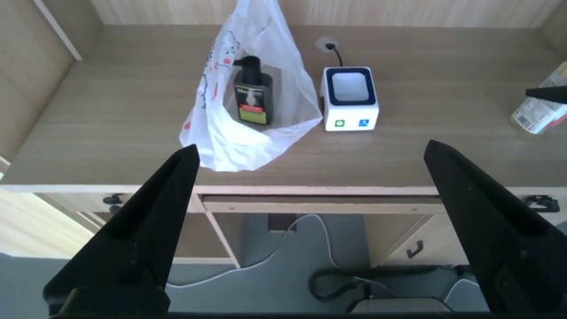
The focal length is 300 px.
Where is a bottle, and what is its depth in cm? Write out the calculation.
Position in the image: (252, 81)
Opposite edges: (235, 91), (271, 89)
Size in the image = sqrt((271 - 235)^2 + (91 - 89)^2) = 36 px
Actual size: about 6.3 cm
Depth = focal length * actual size / size in the image = 300 * 6.3 / 36 = 52.5 cm
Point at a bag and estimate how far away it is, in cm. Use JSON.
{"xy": [239, 146], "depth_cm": 44.5}
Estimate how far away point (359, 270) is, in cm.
110.5
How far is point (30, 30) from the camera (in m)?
0.571
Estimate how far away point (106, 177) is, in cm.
50.4
